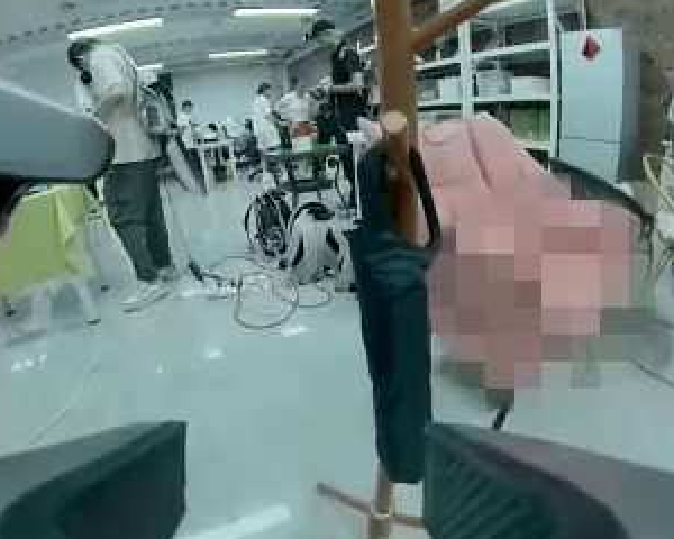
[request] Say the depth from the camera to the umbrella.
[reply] 0.27 metres
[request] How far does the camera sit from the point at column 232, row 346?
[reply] 1.35 metres
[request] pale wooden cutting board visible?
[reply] No
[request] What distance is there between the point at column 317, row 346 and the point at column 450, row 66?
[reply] 3.32 metres
